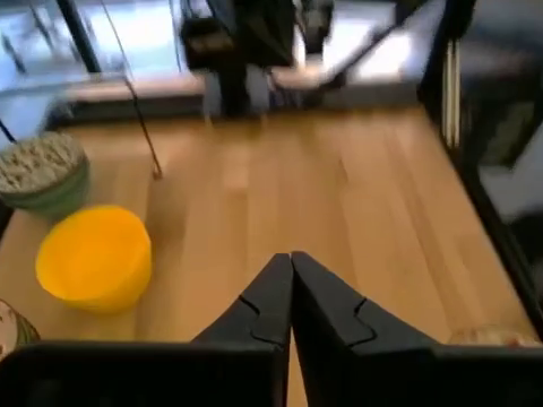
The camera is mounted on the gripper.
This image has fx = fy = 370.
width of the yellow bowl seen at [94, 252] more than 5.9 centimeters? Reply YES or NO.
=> YES
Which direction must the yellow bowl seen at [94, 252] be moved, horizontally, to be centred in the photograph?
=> right
